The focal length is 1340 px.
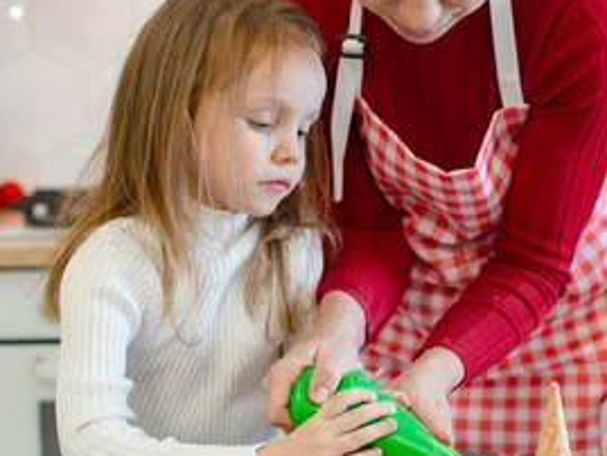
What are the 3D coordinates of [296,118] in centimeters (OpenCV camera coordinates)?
(-1, -12, 143)

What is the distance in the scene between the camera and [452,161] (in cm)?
165

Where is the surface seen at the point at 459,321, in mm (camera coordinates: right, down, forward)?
(177, 107, 1516)

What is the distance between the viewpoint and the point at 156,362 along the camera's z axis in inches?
59.3

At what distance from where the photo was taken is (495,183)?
163 centimetres

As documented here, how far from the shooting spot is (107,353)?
134 centimetres

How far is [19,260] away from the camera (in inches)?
101

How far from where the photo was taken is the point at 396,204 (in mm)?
1720

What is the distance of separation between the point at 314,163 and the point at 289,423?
43 centimetres

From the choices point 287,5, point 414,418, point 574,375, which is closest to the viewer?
point 414,418

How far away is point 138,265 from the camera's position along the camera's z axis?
143 centimetres

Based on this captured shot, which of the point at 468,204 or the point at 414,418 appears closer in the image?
the point at 414,418

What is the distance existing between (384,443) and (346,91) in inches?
22.1

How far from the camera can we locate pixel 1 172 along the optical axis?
3099mm

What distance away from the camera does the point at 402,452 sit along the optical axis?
1175 mm

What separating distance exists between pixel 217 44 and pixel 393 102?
295 millimetres

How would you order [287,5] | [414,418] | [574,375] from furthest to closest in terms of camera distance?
[574,375] → [287,5] → [414,418]

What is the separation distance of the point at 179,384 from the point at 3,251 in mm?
1123

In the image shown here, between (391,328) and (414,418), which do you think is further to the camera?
(391,328)

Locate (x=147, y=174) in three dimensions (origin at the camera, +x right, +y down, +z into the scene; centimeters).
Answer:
(-17, -6, 146)

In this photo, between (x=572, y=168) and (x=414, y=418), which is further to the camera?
(x=572, y=168)

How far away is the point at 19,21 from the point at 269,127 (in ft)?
5.88

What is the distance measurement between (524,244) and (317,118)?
292mm
